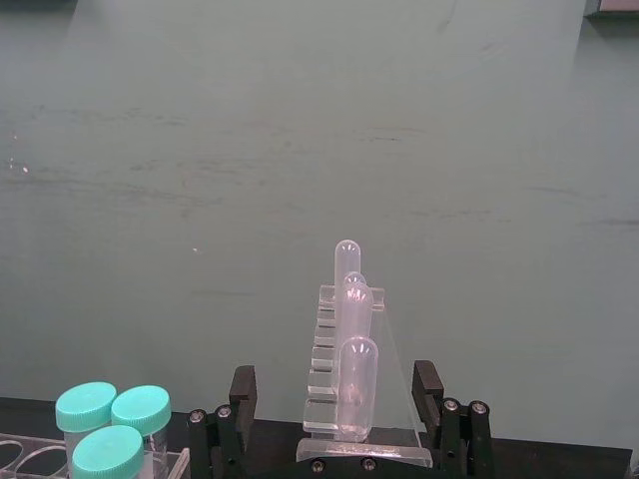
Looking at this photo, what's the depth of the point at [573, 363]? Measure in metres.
0.755 m
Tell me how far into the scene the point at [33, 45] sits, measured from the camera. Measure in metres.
0.667 m
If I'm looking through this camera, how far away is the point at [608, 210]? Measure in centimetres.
65.4 cm
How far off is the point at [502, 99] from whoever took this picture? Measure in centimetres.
62.7 cm
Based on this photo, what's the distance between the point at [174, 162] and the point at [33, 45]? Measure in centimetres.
30.3 cm
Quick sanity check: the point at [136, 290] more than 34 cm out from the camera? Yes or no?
yes
